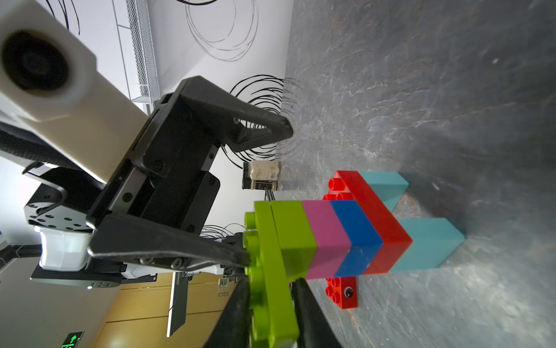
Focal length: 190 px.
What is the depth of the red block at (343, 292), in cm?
21.5
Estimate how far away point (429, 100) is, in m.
0.140
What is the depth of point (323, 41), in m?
0.307
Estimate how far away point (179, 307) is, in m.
0.896
